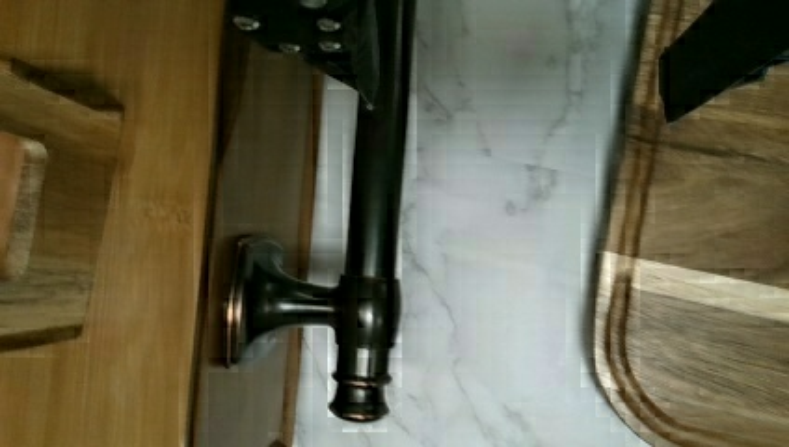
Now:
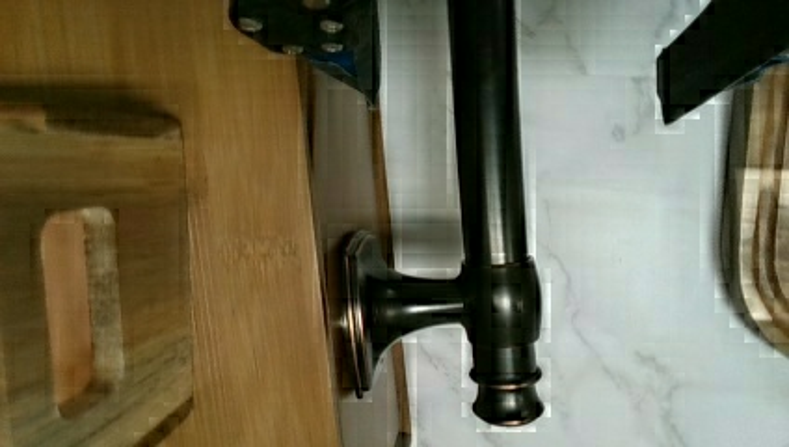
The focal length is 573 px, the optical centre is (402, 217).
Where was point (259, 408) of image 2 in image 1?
[132, 345]
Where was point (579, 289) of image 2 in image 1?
[462, 339]
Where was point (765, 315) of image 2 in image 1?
[613, 385]
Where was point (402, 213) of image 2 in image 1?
[323, 246]
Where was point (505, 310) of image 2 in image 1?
[367, 314]
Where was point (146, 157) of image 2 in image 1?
[87, 122]
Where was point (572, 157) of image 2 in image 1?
[471, 222]
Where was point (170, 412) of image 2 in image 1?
[58, 325]
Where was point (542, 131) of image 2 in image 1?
[449, 196]
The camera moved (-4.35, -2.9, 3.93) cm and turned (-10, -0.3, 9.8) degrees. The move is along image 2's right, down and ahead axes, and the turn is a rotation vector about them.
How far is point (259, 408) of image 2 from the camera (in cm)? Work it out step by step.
Match in image 1: (132, 345)
Lens distortion: small
Without the rotation = (132, 345) rotated by (10, 0.3, -9.8) degrees = (160, 285)
Parallax in y = 285 - 408 = -123 px
Pixels from centre = 285 - 217 = 68 px
Depth = (focal length · move down - pixels from centre · move ahead) / parallax = (573 · (-2.9) - 68 · 3.93) / (-123) = (-1661.7 - 267.24) / (-123) = -1928.94 / (-123) = 15.7 cm
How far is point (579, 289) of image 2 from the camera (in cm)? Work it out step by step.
Match in image 1: (462, 339)
Lens distortion: small
Without the rotation = (462, 339) rotated by (10, 0.3, -9.8) degrees = (475, 226)
Parallax in x = 475 - 579 = -104 px
Pixels from centre = 475 - 402 = 73 px
Depth = (focal length · move right - pixels from centre · move ahead) / parallax = (573 · (-4.35) - 73 · 3.93) / (-104) = (-2492.55 - 286.89) / (-104) = -2779.44 / (-104) = 26.7 cm
